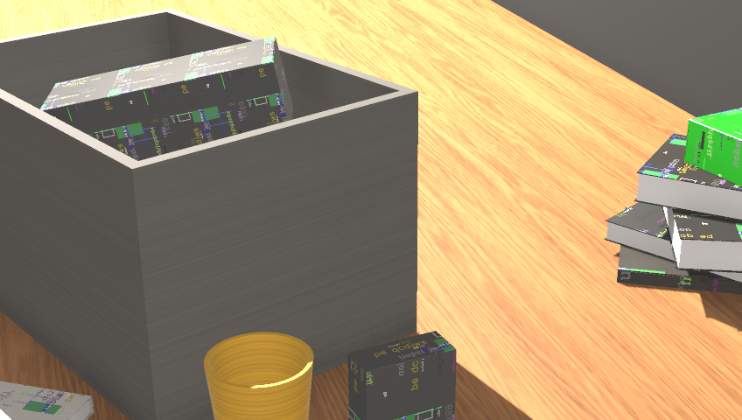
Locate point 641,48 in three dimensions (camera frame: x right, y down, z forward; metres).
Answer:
(0.384, -0.229, 1.672)

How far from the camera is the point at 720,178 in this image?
1102 mm

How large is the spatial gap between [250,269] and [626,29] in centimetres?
99.0

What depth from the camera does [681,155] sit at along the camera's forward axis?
3.800ft

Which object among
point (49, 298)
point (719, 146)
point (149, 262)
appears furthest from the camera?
point (719, 146)

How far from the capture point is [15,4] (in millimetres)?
2189

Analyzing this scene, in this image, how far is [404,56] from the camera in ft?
6.04

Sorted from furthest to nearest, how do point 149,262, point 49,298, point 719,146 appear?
point 719,146
point 49,298
point 149,262

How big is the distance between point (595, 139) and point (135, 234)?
80.8 centimetres

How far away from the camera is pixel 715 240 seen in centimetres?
104.7

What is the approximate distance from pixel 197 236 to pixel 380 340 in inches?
8.94

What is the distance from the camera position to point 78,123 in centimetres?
95.9

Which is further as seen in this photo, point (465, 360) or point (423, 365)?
point (465, 360)

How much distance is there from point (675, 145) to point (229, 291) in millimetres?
526

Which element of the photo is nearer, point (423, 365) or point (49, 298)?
point (423, 365)

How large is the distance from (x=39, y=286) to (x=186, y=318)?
18.7 cm

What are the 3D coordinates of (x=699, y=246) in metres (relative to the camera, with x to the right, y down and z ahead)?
(0.293, 0.032, 1.053)

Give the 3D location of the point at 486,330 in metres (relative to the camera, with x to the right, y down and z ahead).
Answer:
(0.101, 0.106, 1.035)

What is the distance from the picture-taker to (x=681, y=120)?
1.55m

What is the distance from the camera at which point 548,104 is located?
63.54 inches

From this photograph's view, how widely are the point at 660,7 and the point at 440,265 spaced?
25.63 inches

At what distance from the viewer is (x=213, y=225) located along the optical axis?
853mm
